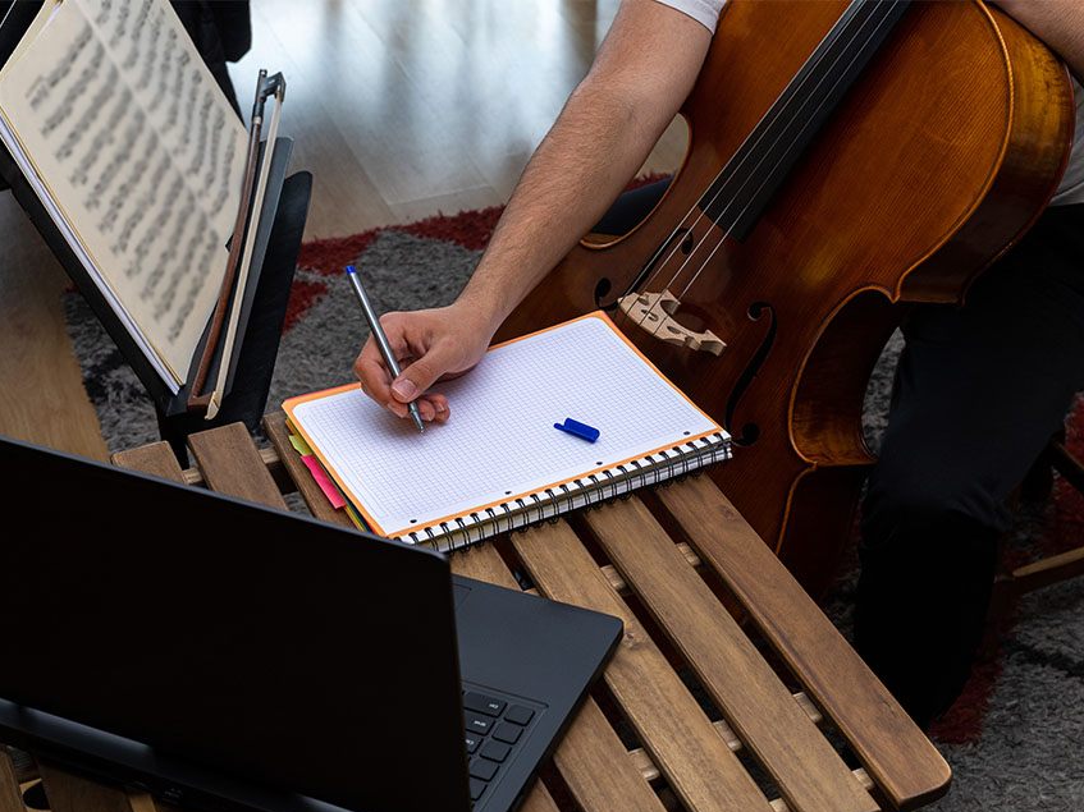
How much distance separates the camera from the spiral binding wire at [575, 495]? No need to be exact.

approximately 52 in

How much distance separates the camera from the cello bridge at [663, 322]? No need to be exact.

approximately 63 in

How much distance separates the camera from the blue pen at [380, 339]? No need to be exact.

approximately 55 in

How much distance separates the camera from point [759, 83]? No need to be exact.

approximately 66 in

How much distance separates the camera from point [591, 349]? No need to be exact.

approximately 57 in

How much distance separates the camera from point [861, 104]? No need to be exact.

approximately 63 in

